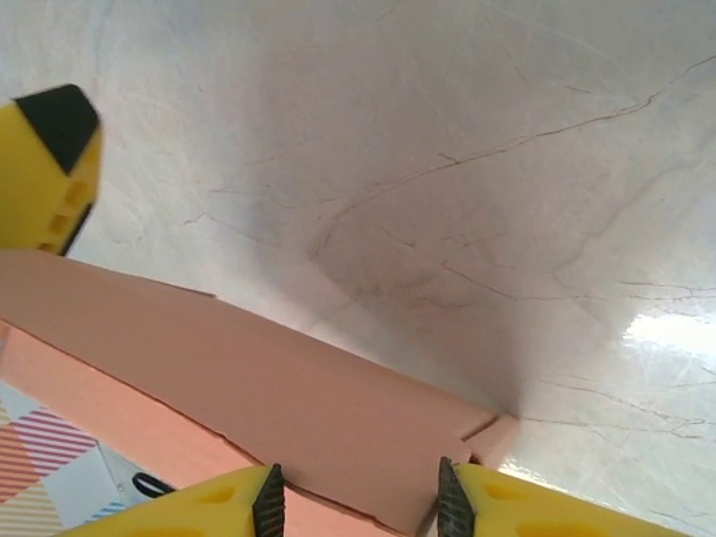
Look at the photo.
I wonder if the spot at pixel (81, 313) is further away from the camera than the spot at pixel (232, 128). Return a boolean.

false

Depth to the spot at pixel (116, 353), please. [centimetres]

roughly 13.0 centimetres

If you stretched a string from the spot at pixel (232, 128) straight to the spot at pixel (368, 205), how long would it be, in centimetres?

roughly 8.5 centimetres

